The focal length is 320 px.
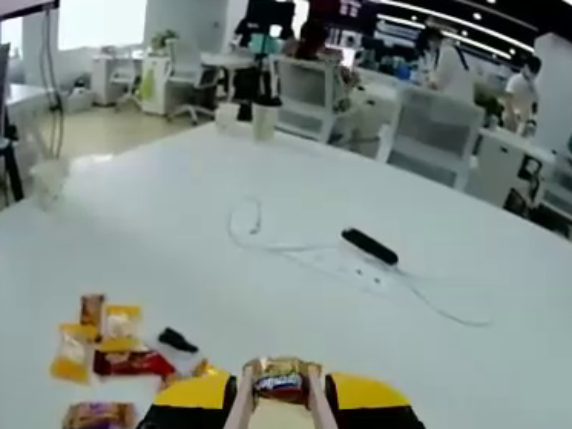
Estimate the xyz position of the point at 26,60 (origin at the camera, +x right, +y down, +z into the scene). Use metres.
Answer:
(-3.342, -2.044, 2.845)

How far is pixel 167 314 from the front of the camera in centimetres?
39.0

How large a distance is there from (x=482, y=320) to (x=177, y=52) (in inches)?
150.90

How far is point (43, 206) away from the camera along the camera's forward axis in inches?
21.34

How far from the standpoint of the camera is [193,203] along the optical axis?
2.103 feet

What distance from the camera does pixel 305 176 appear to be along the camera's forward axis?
2.705 feet

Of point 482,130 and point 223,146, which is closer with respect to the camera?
point 223,146

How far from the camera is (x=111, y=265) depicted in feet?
1.462

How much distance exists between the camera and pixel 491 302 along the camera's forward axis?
49.3 centimetres

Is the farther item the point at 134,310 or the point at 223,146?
the point at 223,146

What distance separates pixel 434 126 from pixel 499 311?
1.221m

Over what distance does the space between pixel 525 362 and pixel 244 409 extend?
52.5 centimetres

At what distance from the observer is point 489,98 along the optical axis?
2402 mm

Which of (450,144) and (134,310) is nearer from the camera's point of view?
(134,310)

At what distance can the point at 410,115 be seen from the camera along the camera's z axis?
148.6cm

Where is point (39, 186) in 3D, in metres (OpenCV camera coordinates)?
(-0.500, -0.062, 0.519)

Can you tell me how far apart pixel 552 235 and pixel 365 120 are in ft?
5.835

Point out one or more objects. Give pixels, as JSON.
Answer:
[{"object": "white cable", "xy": [299, 247]}]
